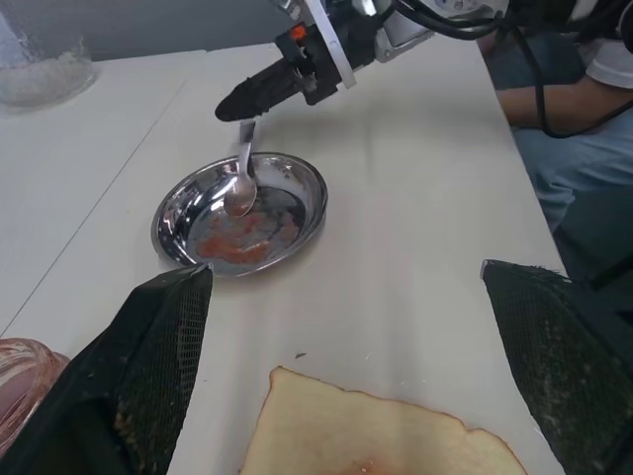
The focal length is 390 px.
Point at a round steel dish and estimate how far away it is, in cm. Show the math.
Location: (194, 232)
Edge pixels: (154, 247), (324, 183)
Size in the image = sqrt((324 - 154)**2 + (247 - 183)**2) = 182 px
Actual size ~ 13.8 cm
Depth = focal length * actual size / size in the image = 390 * 13.8 / 182 = 29.6 cm
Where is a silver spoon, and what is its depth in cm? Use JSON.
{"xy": [240, 197], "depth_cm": 34.0}
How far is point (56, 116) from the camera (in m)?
0.55
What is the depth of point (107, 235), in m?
0.35
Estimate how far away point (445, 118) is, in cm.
38.7
